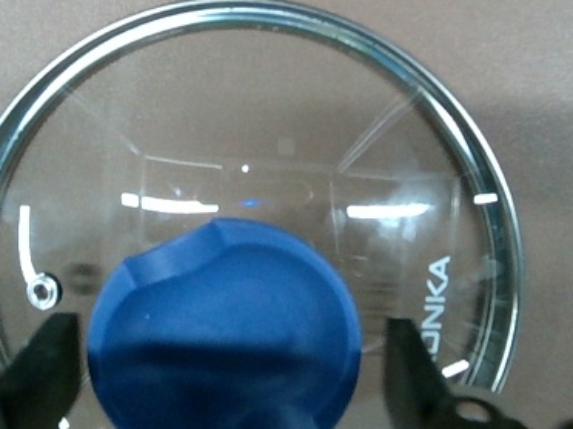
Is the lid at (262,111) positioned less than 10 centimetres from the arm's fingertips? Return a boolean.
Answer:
true
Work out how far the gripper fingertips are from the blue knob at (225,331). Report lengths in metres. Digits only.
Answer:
0.038
